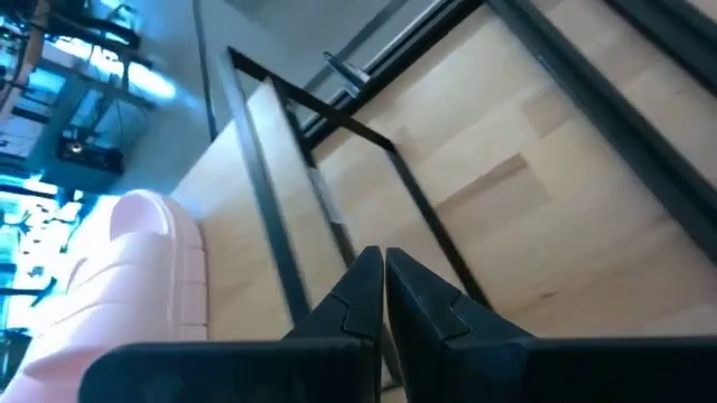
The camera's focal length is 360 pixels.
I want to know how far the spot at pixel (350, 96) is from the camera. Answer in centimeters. Around 39.1 centimeters
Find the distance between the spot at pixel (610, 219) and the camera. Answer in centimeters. Around 23.1 centimeters
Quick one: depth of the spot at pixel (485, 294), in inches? Around 10.6 inches
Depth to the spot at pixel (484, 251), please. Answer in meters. Around 0.277 meters
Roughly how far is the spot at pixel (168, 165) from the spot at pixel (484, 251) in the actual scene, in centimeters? Around 251.2 centimeters
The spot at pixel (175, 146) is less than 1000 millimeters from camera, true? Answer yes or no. No
